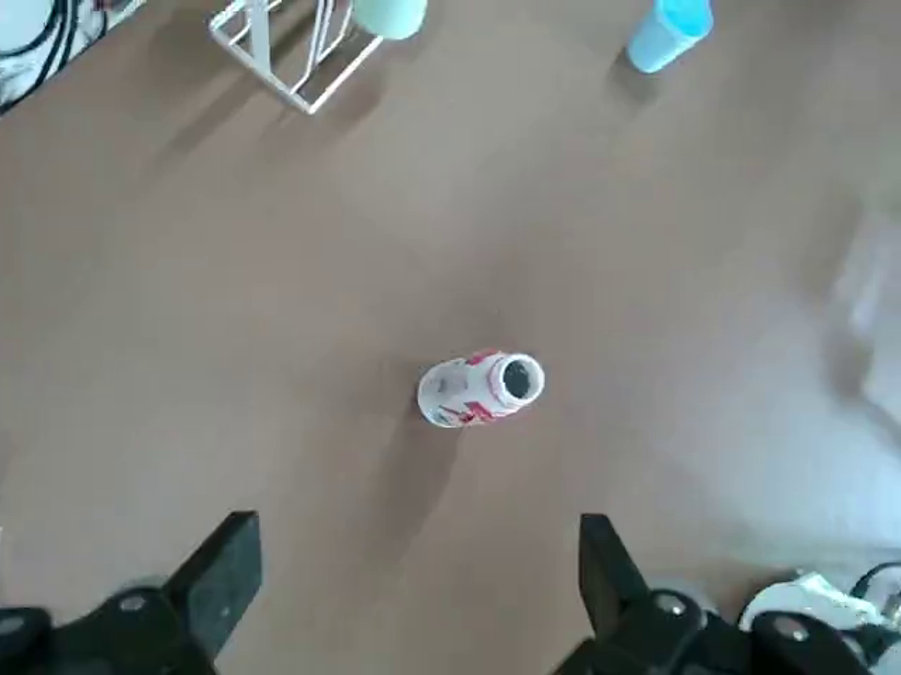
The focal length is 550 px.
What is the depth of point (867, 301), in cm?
78.9
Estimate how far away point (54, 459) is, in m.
0.47
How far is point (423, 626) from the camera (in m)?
0.54
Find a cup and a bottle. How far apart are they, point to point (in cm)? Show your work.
Cup: at (668, 30), depth ≈ 64.5 cm
Bottle: at (479, 388), depth ≈ 41.9 cm
Offset across the image ≈ 47.3 cm
Depth offset = 64.5 - 41.9 = 22.6 cm
Total distance = √(offset across the image² + depth offset²) = √(47.3² + 22.6²) = 52.4 cm
